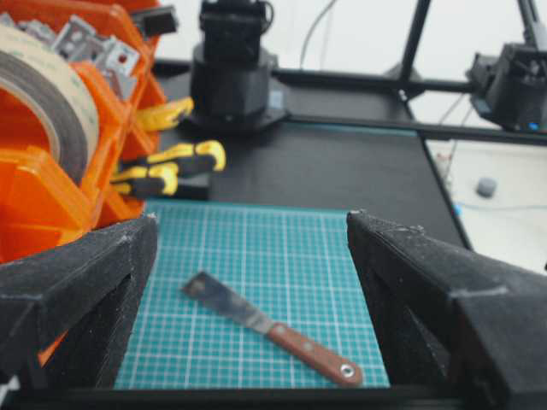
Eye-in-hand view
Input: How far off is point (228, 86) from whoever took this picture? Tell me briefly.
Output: The camera is 91.7 cm from point (228, 86).
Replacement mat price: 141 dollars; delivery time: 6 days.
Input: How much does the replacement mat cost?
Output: 141 dollars
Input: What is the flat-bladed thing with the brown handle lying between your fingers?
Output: A scraper or putty knife
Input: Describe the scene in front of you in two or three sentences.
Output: A hand tool with a metal blade and a brown handle lies on a teal mat with a grid, between the two dark gripper fingers. On the left are orange bins holding a roll of tape and some metal parts, with yellow and black handles sticking out beside them. Behind the mat are a dark surface and black equipment against a pale background.
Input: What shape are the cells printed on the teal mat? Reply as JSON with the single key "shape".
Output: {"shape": "square"}
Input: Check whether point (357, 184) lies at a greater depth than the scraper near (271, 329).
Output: yes
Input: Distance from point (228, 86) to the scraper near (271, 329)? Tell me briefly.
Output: Straight line: 48.5 cm.
